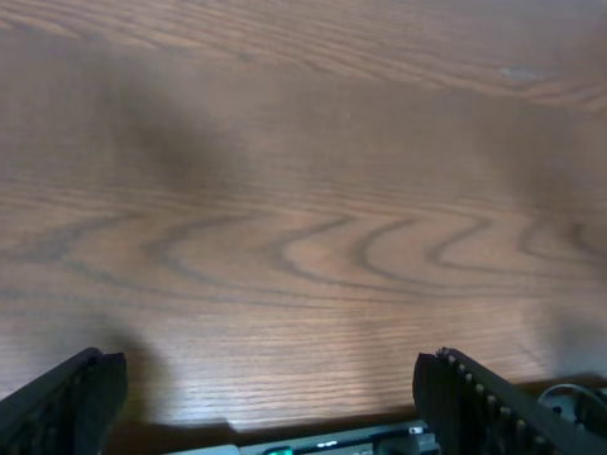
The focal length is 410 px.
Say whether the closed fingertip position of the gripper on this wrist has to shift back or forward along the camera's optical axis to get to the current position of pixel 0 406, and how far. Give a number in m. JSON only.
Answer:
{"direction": "back", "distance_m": 0.036}

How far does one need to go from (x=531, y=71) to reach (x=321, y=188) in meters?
0.415

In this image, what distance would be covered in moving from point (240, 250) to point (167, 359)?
12.0cm

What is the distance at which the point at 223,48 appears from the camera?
1.475ft

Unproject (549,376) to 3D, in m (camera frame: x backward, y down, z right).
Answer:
(-0.503, 0.175, 0.288)

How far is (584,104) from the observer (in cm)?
66.1

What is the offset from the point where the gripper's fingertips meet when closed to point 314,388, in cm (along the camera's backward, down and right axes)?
(-29.9, 12.0, 1.8)

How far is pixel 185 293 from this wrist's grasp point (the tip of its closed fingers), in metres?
0.294

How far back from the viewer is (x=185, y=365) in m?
0.355

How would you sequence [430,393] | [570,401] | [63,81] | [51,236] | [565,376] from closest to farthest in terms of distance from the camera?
1. [430,393]
2. [51,236]
3. [63,81]
4. [570,401]
5. [565,376]

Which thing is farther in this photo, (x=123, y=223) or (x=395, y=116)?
(x=395, y=116)

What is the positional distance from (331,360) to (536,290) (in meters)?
0.292

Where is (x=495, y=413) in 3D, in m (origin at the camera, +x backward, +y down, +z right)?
(-0.065, 0.029, 0.029)

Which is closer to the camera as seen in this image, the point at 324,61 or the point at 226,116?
the point at 226,116

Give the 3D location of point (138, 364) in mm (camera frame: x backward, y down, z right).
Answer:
(-341, 118, -142)

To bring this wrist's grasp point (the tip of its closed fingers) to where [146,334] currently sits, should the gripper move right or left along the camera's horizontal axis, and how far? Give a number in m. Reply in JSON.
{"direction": "left", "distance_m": 0.130}

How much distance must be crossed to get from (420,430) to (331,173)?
27.5 cm

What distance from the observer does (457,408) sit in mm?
79

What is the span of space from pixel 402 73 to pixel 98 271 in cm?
43.2

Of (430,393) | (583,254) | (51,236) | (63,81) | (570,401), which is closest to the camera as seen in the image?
(430,393)

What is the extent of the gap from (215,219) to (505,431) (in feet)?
1.173

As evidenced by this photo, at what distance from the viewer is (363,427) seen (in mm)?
403

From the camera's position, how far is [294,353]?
15.53 inches

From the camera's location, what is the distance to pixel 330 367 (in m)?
0.405

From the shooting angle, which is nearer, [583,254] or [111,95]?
[111,95]

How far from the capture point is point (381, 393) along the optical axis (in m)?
0.418

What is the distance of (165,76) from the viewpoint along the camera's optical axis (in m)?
0.416
